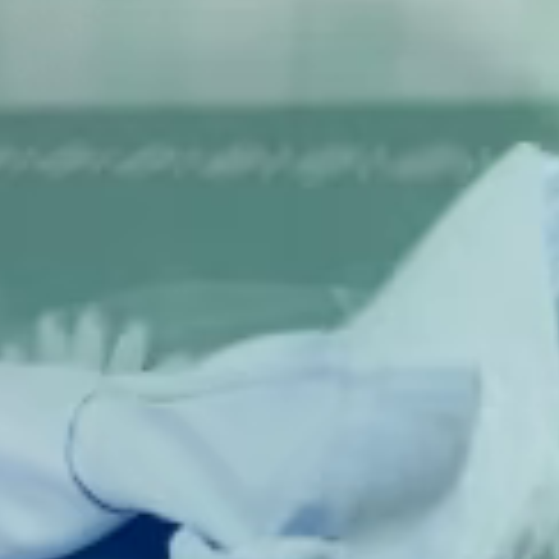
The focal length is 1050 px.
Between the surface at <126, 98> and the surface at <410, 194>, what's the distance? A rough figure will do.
4 inches

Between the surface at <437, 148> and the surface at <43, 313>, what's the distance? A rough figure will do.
6 inches

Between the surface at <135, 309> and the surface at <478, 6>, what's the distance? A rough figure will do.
6 inches

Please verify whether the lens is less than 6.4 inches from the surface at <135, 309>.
No

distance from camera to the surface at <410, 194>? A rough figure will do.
14 inches

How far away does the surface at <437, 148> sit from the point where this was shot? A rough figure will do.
14 inches

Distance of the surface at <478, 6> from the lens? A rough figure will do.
14 inches

